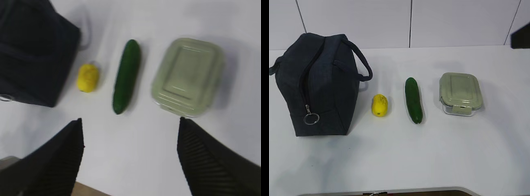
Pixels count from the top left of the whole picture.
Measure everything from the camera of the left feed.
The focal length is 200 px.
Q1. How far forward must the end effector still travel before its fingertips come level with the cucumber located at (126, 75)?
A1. Looks like 0.295 m.

